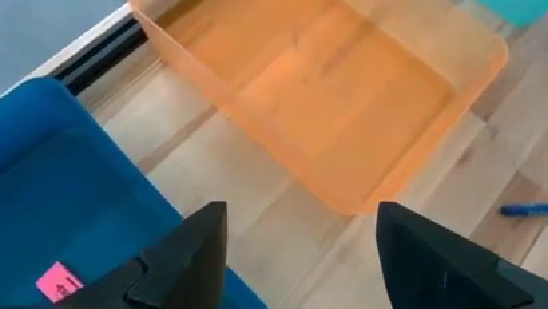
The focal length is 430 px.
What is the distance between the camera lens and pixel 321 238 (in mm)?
341

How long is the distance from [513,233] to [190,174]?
26.9 centimetres

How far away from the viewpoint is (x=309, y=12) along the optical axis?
0.416m

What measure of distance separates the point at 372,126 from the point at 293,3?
145 mm

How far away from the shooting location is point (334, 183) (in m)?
0.326

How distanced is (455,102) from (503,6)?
0.127 m

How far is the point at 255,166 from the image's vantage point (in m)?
0.357

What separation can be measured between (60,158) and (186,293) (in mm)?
319

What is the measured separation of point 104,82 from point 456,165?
0.312 metres

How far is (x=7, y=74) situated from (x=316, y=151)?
1.332 metres

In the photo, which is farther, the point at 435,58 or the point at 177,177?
the point at 435,58

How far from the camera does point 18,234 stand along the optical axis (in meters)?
0.322

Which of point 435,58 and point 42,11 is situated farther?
point 42,11

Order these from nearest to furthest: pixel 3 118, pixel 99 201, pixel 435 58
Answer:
pixel 3 118 < pixel 99 201 < pixel 435 58

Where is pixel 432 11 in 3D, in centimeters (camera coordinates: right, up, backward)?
(13.7, 12.4, -37.3)

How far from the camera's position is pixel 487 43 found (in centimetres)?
35.3

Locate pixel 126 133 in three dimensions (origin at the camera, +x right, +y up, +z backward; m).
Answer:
(-0.123, 0.018, -0.359)

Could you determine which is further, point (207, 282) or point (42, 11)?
point (42, 11)

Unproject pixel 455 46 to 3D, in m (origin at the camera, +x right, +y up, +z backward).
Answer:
(0.159, 0.095, -0.380)

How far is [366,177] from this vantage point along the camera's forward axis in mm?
362

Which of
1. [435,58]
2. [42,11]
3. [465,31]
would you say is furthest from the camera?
[42,11]

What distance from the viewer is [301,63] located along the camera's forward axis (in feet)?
1.296

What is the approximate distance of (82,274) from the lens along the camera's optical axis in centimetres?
31.5
